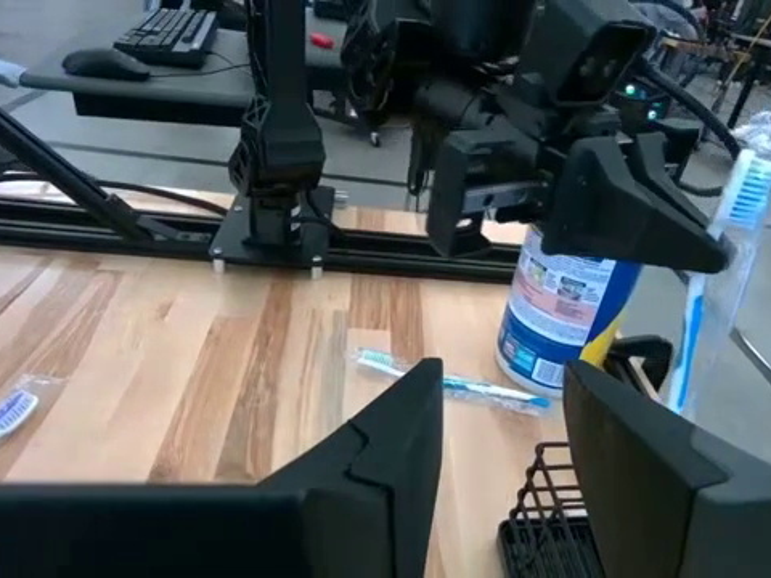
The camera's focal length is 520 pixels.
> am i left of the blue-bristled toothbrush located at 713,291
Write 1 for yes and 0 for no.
1
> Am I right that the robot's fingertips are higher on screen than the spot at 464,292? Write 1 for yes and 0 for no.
0.
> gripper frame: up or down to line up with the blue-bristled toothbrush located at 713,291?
Go down.
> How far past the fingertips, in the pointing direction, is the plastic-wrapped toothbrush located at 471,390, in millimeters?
Approximately 333 mm.
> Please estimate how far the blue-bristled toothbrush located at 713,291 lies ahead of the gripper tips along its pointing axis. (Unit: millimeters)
119 mm along the approach axis.
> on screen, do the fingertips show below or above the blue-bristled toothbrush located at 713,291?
The fingertips appear below the blue-bristled toothbrush located at 713,291 in the photo.
